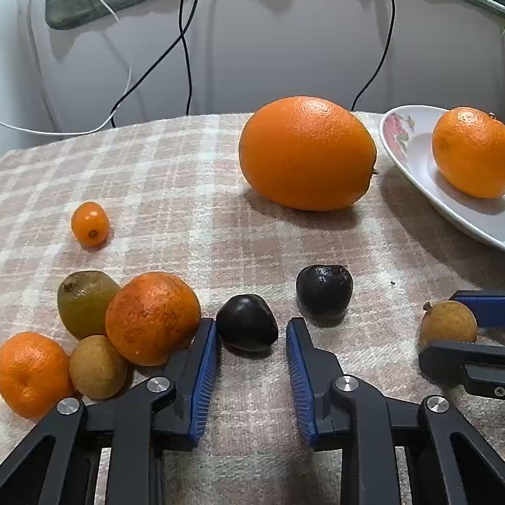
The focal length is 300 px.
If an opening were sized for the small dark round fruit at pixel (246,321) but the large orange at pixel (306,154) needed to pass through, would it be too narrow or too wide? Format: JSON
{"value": "too narrow"}
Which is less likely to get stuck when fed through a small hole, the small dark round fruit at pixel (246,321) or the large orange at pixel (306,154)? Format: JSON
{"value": "the small dark round fruit"}
